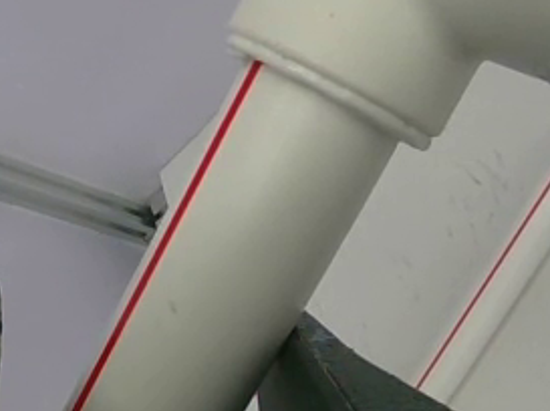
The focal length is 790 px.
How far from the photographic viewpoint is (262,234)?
113 mm

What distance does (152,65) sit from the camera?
0.652 meters

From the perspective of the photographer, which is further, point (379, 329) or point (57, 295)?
point (57, 295)

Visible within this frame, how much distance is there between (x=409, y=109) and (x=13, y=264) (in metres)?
0.594

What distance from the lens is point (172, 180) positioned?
2.381 ft

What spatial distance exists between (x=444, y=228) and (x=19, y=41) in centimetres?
34.0

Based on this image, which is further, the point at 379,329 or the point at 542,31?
the point at 379,329

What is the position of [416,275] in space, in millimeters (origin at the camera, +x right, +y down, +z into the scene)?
(89, 45, 532)

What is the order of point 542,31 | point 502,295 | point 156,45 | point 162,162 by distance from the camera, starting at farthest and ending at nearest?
point 162,162 > point 156,45 > point 502,295 > point 542,31

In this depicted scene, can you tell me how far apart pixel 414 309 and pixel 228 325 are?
42.3cm

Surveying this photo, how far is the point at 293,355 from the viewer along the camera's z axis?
0.368 feet

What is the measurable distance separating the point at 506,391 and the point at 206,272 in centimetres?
39.6

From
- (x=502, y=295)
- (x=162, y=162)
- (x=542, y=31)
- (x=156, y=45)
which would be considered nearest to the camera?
(x=542, y=31)

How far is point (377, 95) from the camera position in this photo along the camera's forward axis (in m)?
0.109

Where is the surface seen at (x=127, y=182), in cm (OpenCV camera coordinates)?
(-13.8, -2.2, 73.3)

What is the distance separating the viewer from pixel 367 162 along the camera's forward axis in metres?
0.115

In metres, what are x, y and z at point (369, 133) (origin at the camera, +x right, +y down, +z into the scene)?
(0.013, -0.010, 0.113)

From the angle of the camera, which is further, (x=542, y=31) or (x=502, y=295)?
(x=502, y=295)

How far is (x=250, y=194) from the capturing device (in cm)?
11.2

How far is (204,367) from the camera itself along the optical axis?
11.5 cm

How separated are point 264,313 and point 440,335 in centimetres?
40.1

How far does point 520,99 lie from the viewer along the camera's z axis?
1.707 ft

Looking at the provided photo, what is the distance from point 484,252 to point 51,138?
0.366 metres
